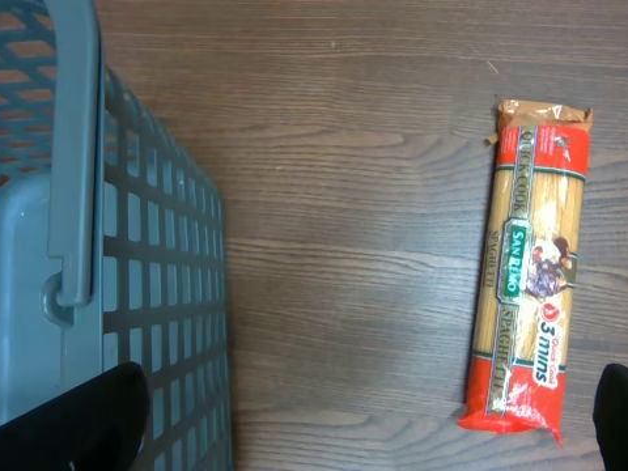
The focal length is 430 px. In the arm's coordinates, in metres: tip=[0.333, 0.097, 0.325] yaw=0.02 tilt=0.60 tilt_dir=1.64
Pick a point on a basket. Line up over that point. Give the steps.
Basket: pixel (85, 285)
Spot straight below the gripper: (375, 317)
Gap right in the image ≈ -0.111 m
Gap up in the image ≈ 0.023 m
Image right, in the arm's axes = (cos(yaw), sin(yaw)) = (cos(0.02), sin(0.02)) = (1.000, 0.020)
Image up, in the arm's axes = (-sin(yaw), cos(yaw)) = (-0.020, 1.000)
Move = gap right · image right + gap up · image up = -0.111 · (1.000, 0.020) + 0.023 · (-0.020, 1.000) = (-0.111, 0.021) m
New position = tip + move = (0.333, 0.097) + (-0.111, 0.021) = (0.222, 0.118) m
Length of the move = √((-0.111)² + 0.021²) = 0.113 m
Lined up before the move (within 0.02 m)? 0.113 ≥ 0.02, so no
